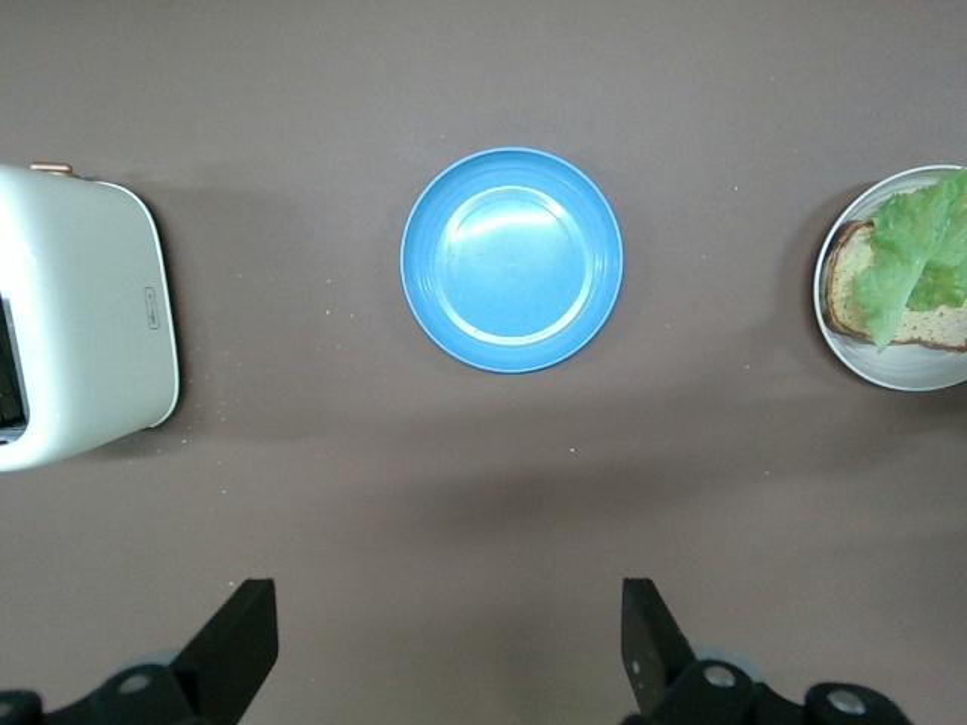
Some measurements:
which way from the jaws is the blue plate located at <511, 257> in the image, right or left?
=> right
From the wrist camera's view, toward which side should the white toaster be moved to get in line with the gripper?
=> right
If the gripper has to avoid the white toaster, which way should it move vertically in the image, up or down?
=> down
